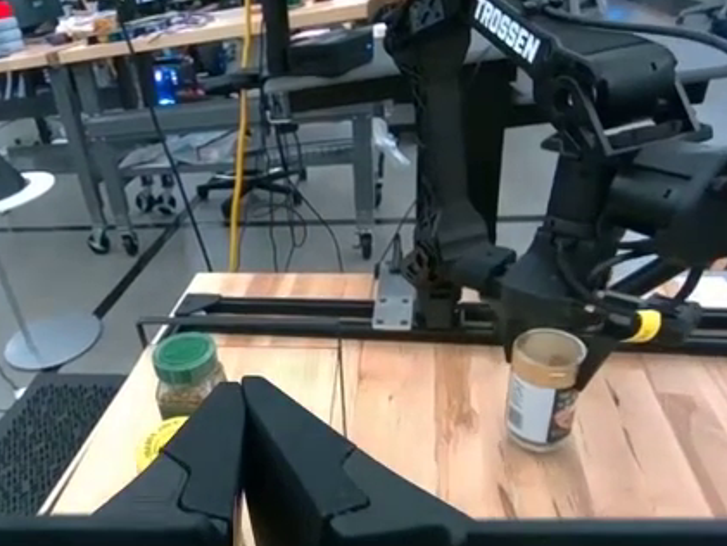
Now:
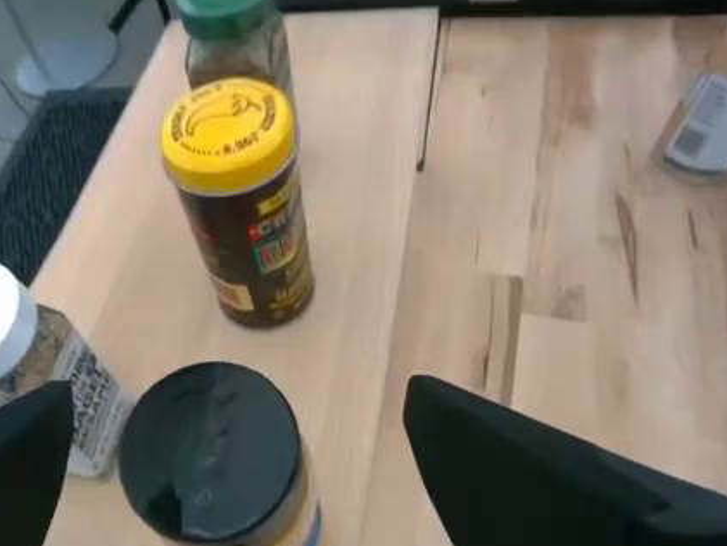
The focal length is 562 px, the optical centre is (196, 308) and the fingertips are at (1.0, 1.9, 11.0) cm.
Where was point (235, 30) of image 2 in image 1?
[190, 378]
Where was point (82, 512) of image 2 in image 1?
out of view
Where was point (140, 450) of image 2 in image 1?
out of view
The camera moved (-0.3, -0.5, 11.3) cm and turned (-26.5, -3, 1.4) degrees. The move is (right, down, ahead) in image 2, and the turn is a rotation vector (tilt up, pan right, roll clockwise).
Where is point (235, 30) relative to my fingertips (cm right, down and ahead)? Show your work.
In image 1: (190, 378)
Lens distortion: small
Corrected for the turn = (190, 378) rotated by (26.5, 3, -1.4) degrees = (219, 110)
Parallax in y = 110 - 30 = 80 px
Pixels from centre = 110 - 308 = -198 px
Depth = (focal length * move down - pixels from centre * move ahead) / parallax = (562 * (-0.5) - (-198) * 11.3) / 80 = (-281 - (-2237.4)) / 80 = 1956.4 / 80 = 24.5 cm
Right of the camera = (x - centre x) * depth / focal length = (235 - 196) * 24.5 / 562 = 1.7 cm
Down from the camera = (y - centre y) * depth / focal length = (30 - 308) * 24.5 / 562 = -12.1 cm
From the fingertips = (right, down, depth) - fingertips = (1.7, -12.1, 24.5) - (1.0, 1.9, 11.0) = (0.7, -14.0, 13.5) cm
Would the fingertips close on that exact spot? no
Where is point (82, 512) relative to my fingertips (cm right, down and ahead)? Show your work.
In image 1: out of view, so can't triangulate
Estimated depth: about 24.4 cm
Right of the camera = (x - centre x) * depth / focal length = (82 - 196) * 24.4 / 562 = -4.9 cm
Down from the camera = (y - centre y) * depth / focal length = (512 - 308) * 24.4 / 562 = 8.9 cm
From the fingertips = (right, down, depth) - fingertips = (-4.9, 8.9, 24.4) - (1.0, 1.9, 11.0) = (-5.9, 7.0, 13.4) cm
Would the fingertips close on that exact spot? no
